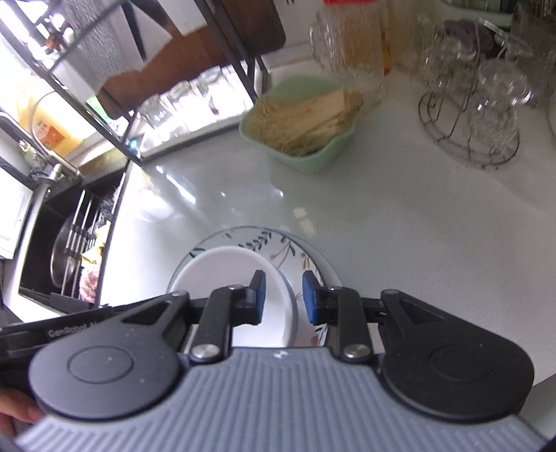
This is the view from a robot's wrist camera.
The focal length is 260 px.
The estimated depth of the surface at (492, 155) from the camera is 0.25 metres.
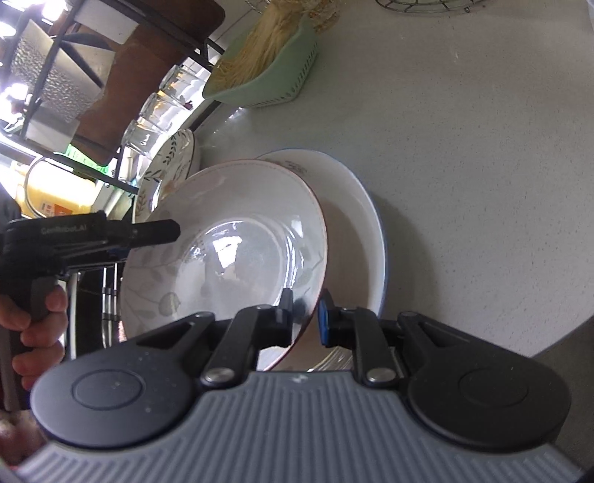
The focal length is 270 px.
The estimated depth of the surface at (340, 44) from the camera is 0.28 metres.
